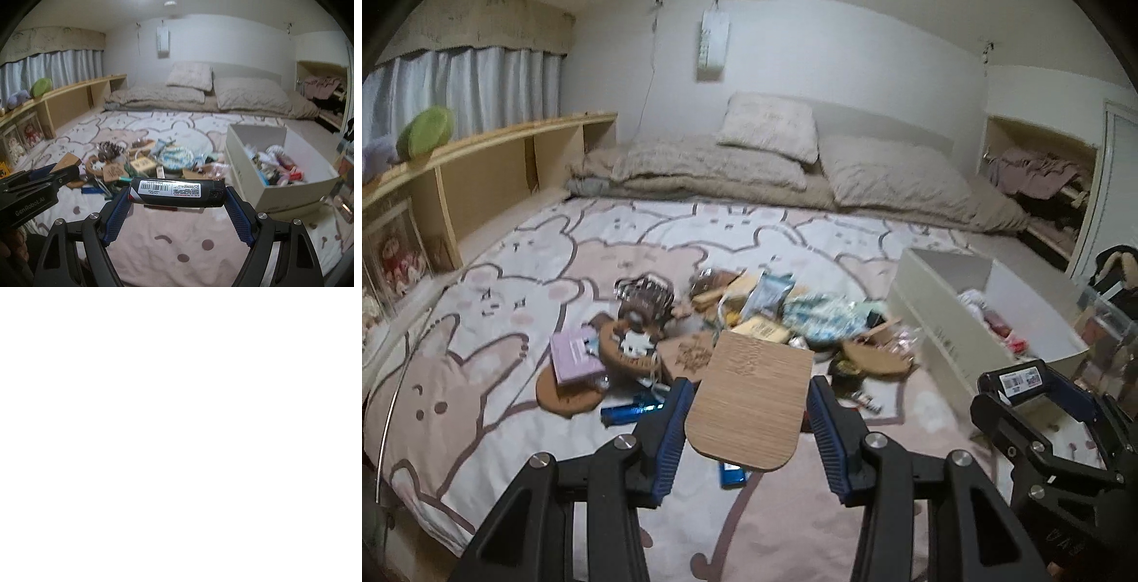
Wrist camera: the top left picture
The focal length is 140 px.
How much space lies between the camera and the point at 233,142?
35.9 cm

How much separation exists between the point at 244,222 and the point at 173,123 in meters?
0.717

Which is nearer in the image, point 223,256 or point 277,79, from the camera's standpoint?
point 223,256

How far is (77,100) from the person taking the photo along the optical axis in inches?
36.63

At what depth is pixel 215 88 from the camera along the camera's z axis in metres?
1.062

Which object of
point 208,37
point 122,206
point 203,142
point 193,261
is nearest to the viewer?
point 122,206

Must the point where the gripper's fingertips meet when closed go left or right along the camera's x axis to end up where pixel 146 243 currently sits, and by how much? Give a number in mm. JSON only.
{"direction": "left", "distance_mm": 61}

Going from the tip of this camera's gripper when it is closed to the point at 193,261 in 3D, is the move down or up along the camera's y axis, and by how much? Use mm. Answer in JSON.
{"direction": "down", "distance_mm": 155}

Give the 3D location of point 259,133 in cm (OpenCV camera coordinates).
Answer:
(29.1, -6.7, 43.0)

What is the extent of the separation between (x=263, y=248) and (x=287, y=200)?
0.215 meters

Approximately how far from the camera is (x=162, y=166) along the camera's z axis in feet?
1.270

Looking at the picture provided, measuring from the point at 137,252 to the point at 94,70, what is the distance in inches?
65.50

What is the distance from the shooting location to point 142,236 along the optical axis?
22.7 centimetres

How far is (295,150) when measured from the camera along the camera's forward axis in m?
0.355

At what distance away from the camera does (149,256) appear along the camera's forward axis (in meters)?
0.189

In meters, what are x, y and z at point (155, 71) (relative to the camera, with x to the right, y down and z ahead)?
(-0.243, -0.839, 1.243)

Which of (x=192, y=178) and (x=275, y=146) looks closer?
(x=192, y=178)

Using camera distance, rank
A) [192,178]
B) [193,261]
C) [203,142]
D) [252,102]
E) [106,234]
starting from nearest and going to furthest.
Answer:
[106,234] < [193,261] < [192,178] < [203,142] < [252,102]

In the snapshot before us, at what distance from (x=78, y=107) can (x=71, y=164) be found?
121.4 cm

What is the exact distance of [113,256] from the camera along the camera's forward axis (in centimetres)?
18.0

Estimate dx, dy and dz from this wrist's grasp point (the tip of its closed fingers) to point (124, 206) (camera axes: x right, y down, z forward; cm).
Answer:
(-4.2, 0.6, -3.5)

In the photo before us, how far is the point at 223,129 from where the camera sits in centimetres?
68.0

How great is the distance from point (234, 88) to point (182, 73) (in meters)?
0.450

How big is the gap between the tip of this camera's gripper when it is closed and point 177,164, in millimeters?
258

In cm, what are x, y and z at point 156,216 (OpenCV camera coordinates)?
(-4.7, 14.2, 27.5)

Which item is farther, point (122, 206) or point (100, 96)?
point (100, 96)

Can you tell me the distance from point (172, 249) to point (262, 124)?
832 mm
